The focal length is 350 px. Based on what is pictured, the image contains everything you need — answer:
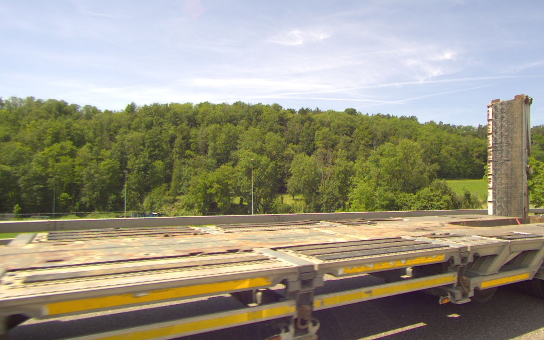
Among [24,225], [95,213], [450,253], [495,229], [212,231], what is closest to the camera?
[24,225]

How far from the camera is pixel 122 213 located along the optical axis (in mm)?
1939

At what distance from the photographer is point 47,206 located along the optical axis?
1.95 m

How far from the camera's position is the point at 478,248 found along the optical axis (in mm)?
3464

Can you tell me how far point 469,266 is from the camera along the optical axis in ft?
12.6

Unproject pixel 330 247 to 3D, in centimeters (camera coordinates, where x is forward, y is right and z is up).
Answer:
(321, 54, -69)

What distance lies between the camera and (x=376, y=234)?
4.01 meters

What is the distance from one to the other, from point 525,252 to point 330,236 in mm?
2421

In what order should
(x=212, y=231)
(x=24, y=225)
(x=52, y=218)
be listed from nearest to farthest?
1. (x=24, y=225)
2. (x=52, y=218)
3. (x=212, y=231)

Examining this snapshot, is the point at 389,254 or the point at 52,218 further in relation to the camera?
the point at 389,254

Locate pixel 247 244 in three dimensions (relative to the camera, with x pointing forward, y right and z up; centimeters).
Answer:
(321, -22, -66)

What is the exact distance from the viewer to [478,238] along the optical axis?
11.6ft

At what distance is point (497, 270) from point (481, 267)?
0.82 feet

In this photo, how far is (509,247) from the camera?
3.80 m

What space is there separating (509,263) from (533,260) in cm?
31

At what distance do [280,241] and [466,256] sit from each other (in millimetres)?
1862

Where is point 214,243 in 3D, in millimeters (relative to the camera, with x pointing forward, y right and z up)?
(3259, -525, -657)

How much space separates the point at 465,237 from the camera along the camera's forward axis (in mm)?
3719

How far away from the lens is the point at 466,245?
3.42m

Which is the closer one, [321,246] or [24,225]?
[24,225]

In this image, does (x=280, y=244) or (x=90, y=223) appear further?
(x=280, y=244)

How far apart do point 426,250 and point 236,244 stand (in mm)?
1739

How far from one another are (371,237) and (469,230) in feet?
4.71
